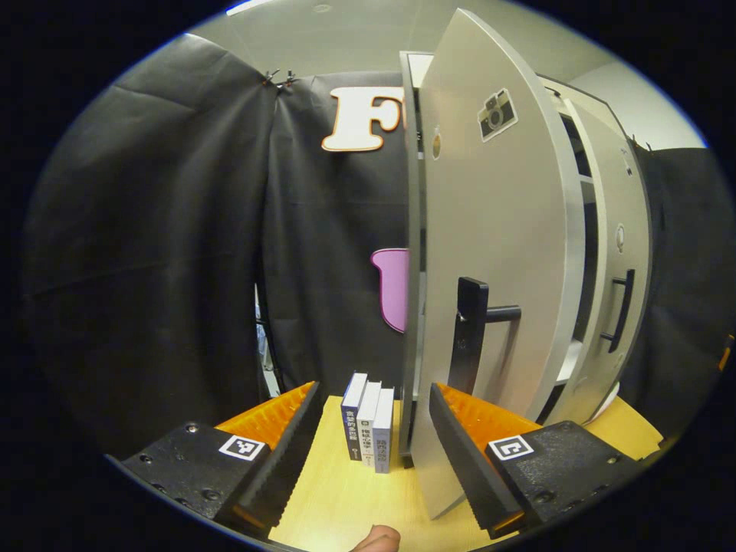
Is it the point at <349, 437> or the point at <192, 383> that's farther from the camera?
the point at <349, 437>
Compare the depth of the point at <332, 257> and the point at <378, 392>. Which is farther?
the point at <332, 257>
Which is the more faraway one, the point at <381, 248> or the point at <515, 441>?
the point at <381, 248>
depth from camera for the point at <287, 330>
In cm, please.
about 71.8 cm
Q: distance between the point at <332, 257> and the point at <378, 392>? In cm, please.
about 44.6 cm
